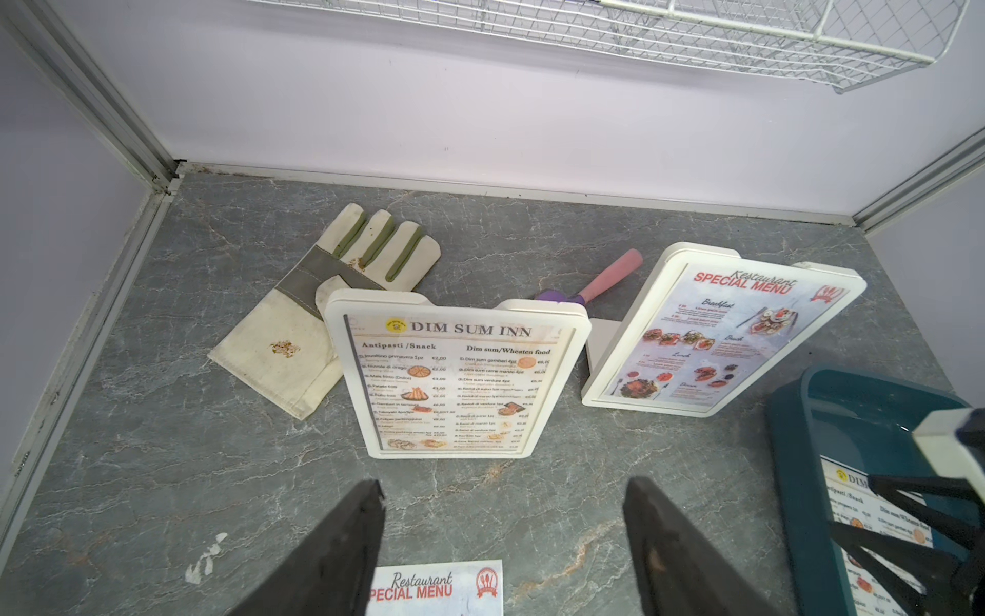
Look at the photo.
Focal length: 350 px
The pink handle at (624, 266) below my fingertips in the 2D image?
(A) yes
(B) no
B
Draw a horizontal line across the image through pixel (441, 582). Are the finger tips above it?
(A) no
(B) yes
B
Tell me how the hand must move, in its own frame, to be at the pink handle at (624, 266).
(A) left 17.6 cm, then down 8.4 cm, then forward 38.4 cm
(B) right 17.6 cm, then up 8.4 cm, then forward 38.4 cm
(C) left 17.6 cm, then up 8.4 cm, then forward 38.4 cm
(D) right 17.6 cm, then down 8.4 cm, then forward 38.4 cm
D
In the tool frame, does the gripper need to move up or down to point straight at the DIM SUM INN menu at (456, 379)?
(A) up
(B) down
B
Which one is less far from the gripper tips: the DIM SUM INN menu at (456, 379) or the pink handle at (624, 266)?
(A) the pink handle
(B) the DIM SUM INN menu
B
